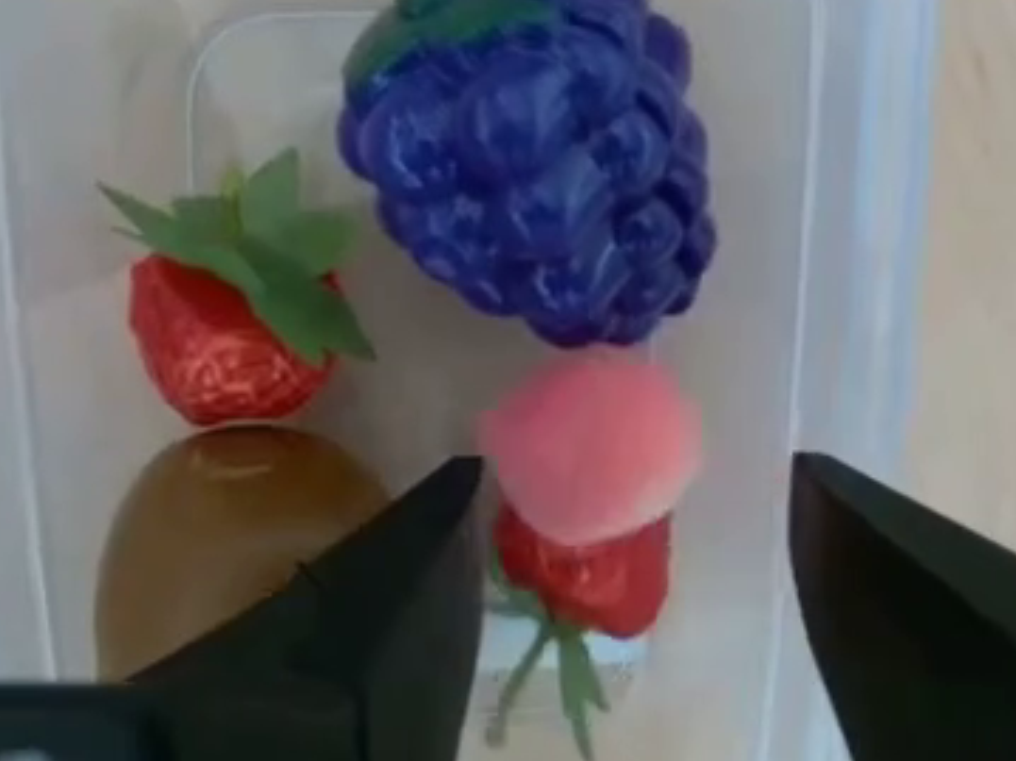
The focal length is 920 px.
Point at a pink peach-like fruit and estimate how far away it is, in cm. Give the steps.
Pixel: (590, 434)
Opposite edges: (501, 491), (686, 399)
Apparent span = sqrt((686 - 501)**2 + (491 - 399)**2) = 207 px
Real span ~ 2.9 cm
Depth = focal length * real span / apparent span = 920 * 2.9 / 207 = 12.9 cm
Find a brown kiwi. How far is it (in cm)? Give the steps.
Pixel: (250, 496)
Opposite edges: (99, 591), (341, 450)
Apparent span = sqrt((341 - 99)**2 + (591 - 450)**2) = 280 px
Real span ~ 3.9 cm
Depth = focal length * real span / apparent span = 920 * 3.9 / 280 = 12.8 cm
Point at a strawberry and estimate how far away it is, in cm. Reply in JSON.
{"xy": [244, 326], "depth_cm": 12.9}
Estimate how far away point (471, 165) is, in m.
0.114
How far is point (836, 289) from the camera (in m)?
0.172
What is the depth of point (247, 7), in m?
0.151
